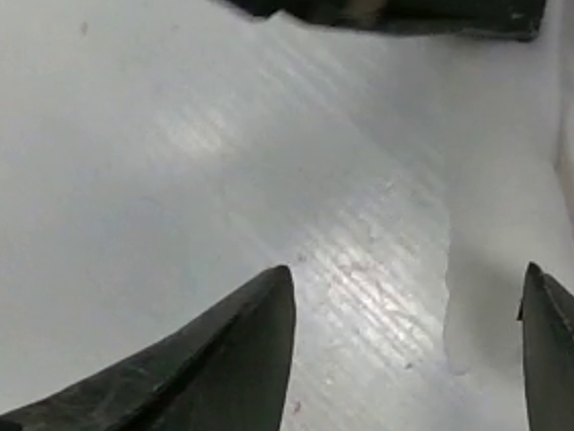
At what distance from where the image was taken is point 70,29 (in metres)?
0.279

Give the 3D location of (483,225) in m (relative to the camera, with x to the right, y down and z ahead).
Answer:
(0.054, 0.003, 0.216)

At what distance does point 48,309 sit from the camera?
27.7 cm

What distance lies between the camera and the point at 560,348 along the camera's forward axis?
0.103 metres

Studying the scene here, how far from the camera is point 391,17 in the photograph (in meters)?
0.156

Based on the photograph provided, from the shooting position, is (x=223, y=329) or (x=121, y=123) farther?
(x=121, y=123)

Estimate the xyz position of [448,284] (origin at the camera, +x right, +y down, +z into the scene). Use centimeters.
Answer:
(4.5, 1.9, 21.9)

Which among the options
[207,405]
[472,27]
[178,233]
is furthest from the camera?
[178,233]

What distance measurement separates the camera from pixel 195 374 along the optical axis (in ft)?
0.327

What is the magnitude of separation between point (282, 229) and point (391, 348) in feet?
0.156

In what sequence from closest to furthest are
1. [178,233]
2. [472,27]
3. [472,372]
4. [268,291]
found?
[268,291] → [472,27] → [472,372] → [178,233]

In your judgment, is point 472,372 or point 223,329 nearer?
point 223,329

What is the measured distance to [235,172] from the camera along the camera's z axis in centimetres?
25.0

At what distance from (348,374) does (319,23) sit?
0.389 feet

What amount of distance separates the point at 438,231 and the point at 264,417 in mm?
104

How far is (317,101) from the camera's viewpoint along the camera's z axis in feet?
0.784

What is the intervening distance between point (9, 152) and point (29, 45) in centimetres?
3.6

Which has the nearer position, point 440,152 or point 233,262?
point 440,152

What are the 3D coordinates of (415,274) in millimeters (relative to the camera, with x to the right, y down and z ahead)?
(36, 17, 223)

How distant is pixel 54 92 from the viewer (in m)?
0.281

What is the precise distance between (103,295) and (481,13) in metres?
0.152

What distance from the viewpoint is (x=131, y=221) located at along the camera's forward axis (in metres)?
0.265

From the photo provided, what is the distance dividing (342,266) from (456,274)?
3.4 cm
